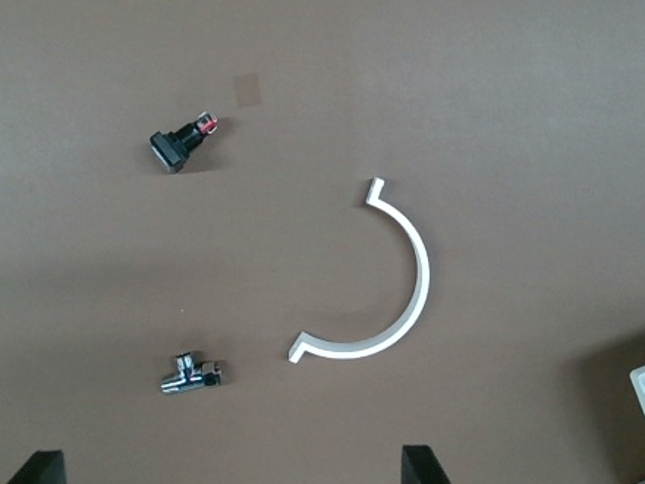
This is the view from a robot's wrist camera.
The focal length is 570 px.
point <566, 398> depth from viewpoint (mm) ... 586
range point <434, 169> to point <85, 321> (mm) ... 377
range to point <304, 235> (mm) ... 555
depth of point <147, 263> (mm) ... 552
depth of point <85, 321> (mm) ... 556
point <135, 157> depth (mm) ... 540
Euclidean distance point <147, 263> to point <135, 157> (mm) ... 104
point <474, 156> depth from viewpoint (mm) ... 554
